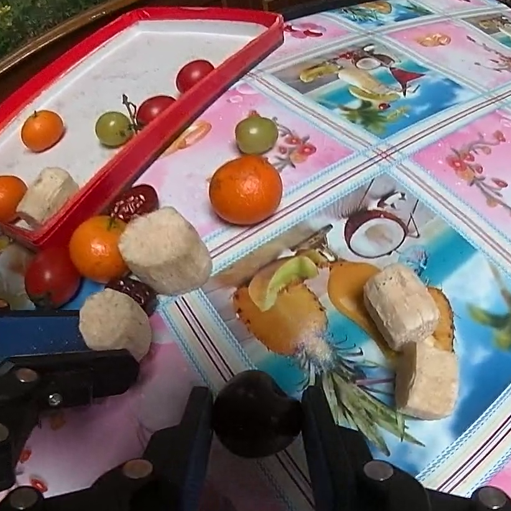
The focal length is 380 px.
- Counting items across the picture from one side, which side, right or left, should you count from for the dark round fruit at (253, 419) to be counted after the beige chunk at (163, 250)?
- Left.
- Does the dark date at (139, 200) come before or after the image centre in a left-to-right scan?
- Before.
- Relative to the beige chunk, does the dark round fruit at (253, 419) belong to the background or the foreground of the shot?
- The foreground.
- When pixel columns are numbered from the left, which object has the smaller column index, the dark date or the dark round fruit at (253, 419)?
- The dark date.
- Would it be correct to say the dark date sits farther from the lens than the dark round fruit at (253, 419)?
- Yes.
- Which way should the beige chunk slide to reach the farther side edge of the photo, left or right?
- Right.
